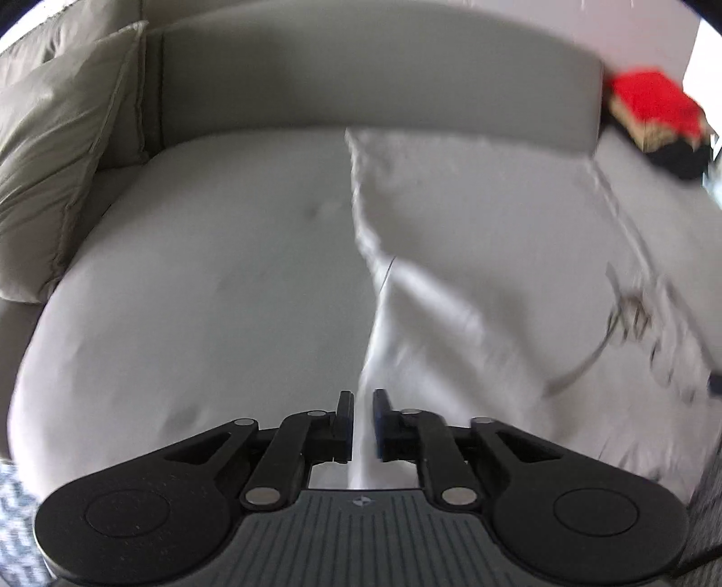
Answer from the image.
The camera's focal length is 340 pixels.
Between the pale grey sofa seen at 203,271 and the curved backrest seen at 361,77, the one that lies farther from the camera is the curved backrest.
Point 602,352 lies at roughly 28 centimeters from the camera.
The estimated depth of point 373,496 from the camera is 6 centimeters.
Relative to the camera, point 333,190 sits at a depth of 43 centimeters.
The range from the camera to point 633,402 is 24 centimeters.
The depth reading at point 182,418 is 24 centimeters.
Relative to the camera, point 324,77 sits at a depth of 49 centimeters.
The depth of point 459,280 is 34 centimeters.
